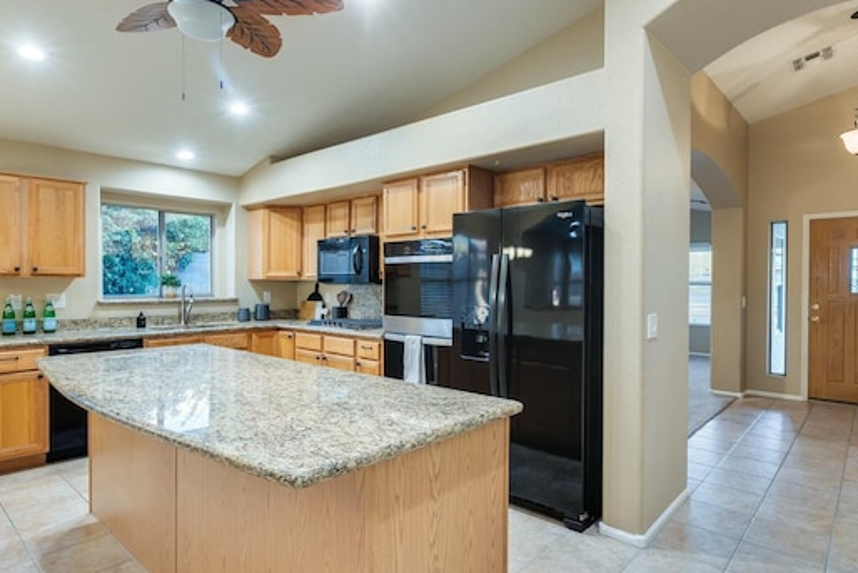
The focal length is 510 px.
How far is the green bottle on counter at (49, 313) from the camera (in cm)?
410.4
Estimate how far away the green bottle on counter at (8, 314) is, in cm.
396.3
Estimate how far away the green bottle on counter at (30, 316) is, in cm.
401.2
